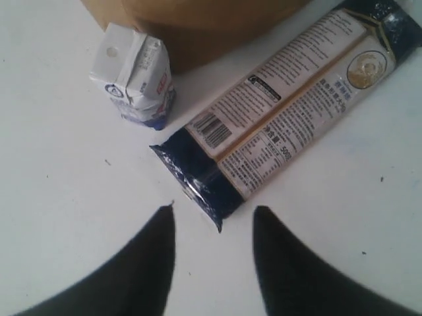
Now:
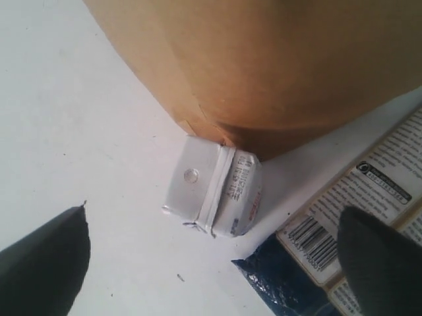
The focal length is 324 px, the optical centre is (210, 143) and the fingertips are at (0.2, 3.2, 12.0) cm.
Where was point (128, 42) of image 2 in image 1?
out of view
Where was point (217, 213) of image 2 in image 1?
[131, 77]
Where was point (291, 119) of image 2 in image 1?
[187, 12]
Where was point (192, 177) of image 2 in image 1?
[113, 52]
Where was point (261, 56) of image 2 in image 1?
out of view
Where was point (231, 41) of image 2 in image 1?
out of view
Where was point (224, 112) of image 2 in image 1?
[138, 2]
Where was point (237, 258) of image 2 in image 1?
[154, 144]
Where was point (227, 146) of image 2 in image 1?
[141, 32]
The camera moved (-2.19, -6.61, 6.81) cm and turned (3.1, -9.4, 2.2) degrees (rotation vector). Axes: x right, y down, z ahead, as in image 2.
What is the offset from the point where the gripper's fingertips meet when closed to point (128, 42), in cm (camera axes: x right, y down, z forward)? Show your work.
Match in image 1: out of view, so can't triangulate
Estimated depth ~ 15.6 cm
Right of the camera = (x - centre x) * depth / focal length = (128 - 210) * 15.6 / 324 = -3.9 cm
Down from the camera = (y - centre y) * depth / focal length = (42 - 143) * 15.6 / 324 = -4.9 cm
Offset = (right, down, depth) - fingertips = (-3.9, -4.9, 15.6) - (0.2, 3.2, 12.0) = (-4.1, -8.1, 3.6) cm
Would the fingertips close on that exact spot? no
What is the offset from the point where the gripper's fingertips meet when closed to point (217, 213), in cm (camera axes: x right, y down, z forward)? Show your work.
Match in image 1: (131, 77)
Lens distortion: small
With the camera's turn undone = (131, 77) rotated by (-3.1, 9.4, -2.2) degrees = (184, 99)
Disparity in y = 99 - 213 = -114 px
Pixels from centre = 99 - 143 = -44 px
Depth = (focal length * move down - pixels from centre * move ahead) / disparity = (324 * (-6.61) - (-44) * 6.81) / (-114) = (-2141.64 - (-299.64)) / (-114) = -1842 / (-114) = 16.2 cm
Right of the camera = (x - centre x) * depth / focal length = (217 - 210) * 16.2 / 324 = 0.3 cm
Down from the camera = (y - centre y) * depth / focal length = (213 - 143) * 16.2 / 324 = 3.5 cm
Offset = (right, down, depth) - fingertips = (0.3, 3.5, 16.2) - (0.2, 3.2, 12.0) = (0.1, 0.3, 4.2) cm
Would the fingertips close on that exact spot? no
